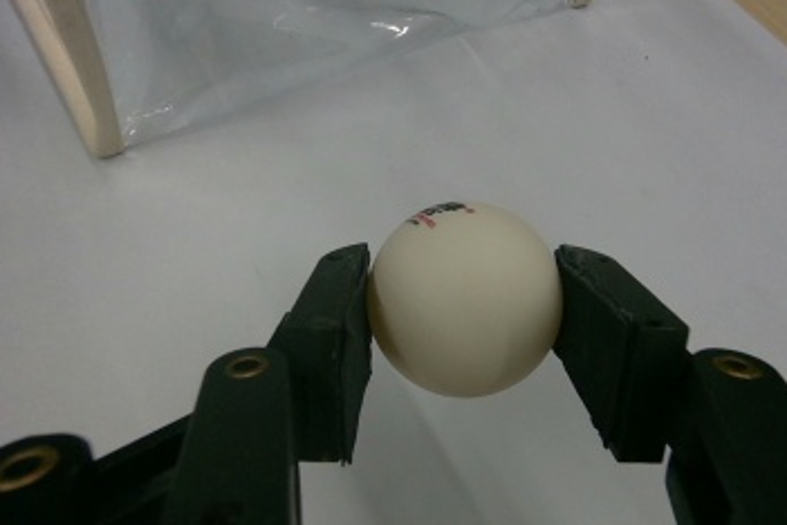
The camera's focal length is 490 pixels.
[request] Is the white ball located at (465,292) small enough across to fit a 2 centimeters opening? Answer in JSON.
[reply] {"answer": false}
